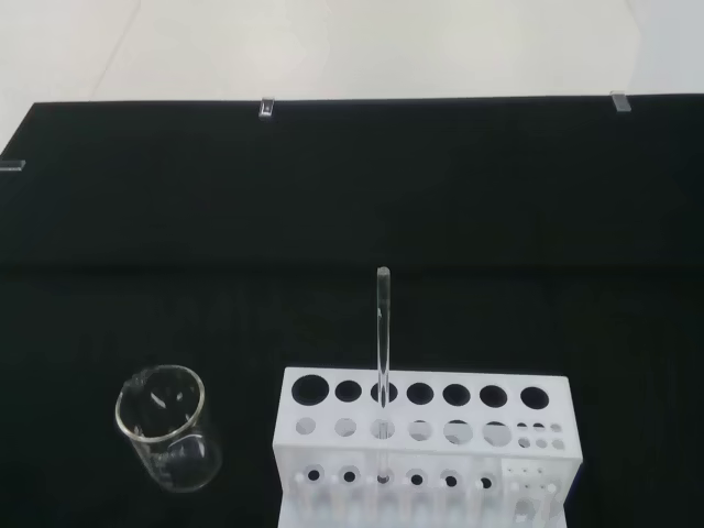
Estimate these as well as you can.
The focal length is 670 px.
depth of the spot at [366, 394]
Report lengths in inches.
Looks like 20.9 in.
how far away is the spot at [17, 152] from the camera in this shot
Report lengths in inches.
35.8 in from the camera.
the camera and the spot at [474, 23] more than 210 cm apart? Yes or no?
no
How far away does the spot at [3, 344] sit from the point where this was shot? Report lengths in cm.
I'd say 68.3 cm.
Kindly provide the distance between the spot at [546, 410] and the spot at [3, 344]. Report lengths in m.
Best guess: 0.528 m.
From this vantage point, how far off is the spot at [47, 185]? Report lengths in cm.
Its depth is about 85.8 cm.
